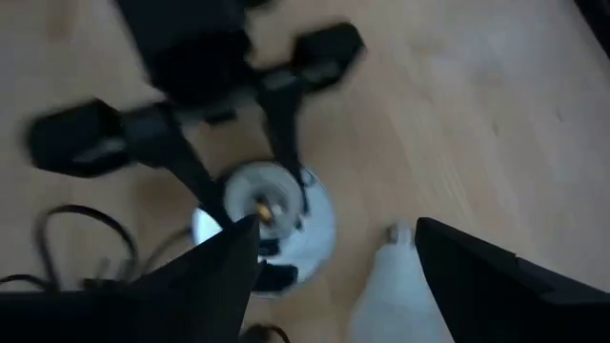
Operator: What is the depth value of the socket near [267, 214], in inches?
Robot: ~8.2 in
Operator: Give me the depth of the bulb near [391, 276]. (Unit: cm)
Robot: ~22.0 cm
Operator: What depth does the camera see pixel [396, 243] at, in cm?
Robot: ~22.9 cm
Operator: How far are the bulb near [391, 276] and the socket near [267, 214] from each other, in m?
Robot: ~0.099 m
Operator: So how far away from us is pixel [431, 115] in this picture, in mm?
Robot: ~273 mm
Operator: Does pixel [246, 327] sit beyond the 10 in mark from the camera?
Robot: no
